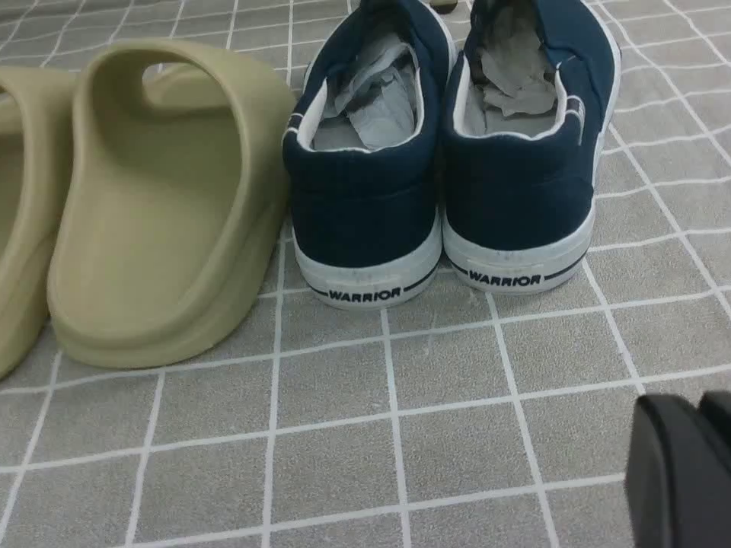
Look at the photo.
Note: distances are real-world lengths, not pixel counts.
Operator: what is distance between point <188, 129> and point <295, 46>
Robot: 19.0 cm
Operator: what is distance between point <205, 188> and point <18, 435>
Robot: 14.4 cm
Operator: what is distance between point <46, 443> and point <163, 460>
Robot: 5.0 cm
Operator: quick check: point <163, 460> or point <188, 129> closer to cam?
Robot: point <163, 460>
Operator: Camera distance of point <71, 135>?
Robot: 36.5 cm
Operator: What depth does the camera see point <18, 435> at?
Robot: 29.0 cm
